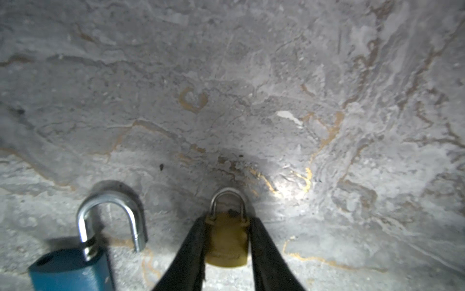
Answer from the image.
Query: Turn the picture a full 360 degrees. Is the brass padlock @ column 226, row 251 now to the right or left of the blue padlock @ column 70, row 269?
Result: right
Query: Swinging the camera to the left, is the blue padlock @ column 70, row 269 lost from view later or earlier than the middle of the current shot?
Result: later
